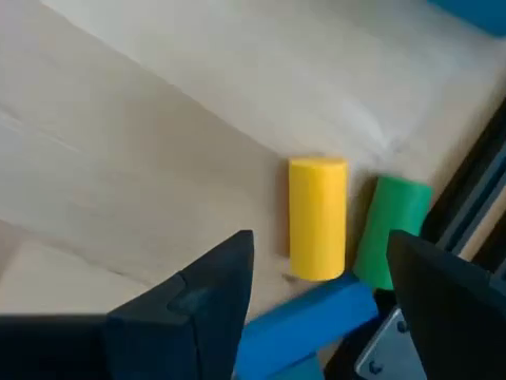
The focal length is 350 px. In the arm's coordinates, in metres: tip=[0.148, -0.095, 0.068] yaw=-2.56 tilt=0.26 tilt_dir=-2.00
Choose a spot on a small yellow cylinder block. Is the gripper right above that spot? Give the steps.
Small yellow cylinder block: at (317, 216)
Going straight down, the gripper lands at: (275, 189)
Gap right in the image ≈ 0.017 m
Gap up in the image ≈ -0.009 m
Image right, in the arm's axes = (cos(yaw), sin(yaw)) = (cos(-2.56), sin(-2.56)) = (-0.836, -0.549)
Image up, in the arm's axes = (-sin(yaw), cos(yaw)) = (0.549, -0.836)
Move = gap right × image right + gap up × image up = 0.017 × (-0.836, -0.549) + (-0.009) × (0.549, -0.836) = (-0.019, -0.002) m
New position = tip + move = (0.148, -0.095) + (-0.019, -0.002) = (0.129, -0.097) m
Length of the move = √((-0.019)² + (-0.002)²) = 0.019 m
Lined up (within 0.02 m)? 0.019 < 0.02, so yes
